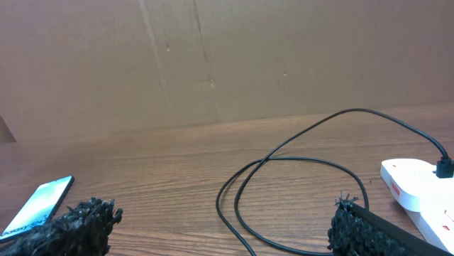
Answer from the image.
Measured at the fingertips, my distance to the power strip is 0.277 m.
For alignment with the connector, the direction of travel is right.
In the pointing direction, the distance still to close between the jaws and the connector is 0.140 m.
